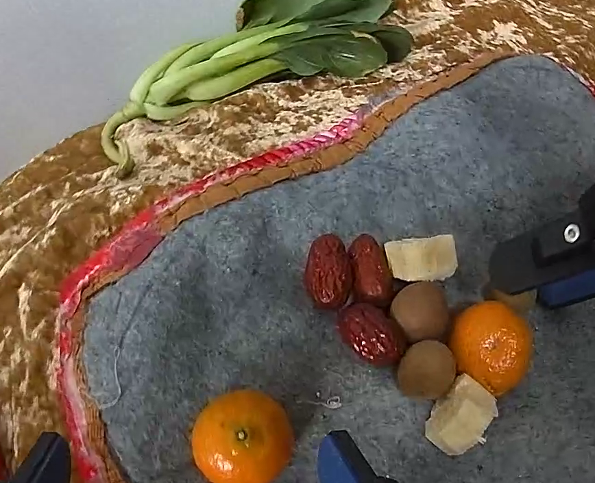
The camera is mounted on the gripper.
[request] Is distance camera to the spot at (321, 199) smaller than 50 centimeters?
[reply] Yes.
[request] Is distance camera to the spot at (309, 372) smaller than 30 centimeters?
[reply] Yes.
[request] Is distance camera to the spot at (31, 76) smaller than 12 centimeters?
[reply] No.
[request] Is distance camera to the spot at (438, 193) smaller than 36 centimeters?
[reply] Yes.
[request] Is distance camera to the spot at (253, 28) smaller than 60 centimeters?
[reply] Yes.
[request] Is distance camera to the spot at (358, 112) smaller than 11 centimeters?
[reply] No.
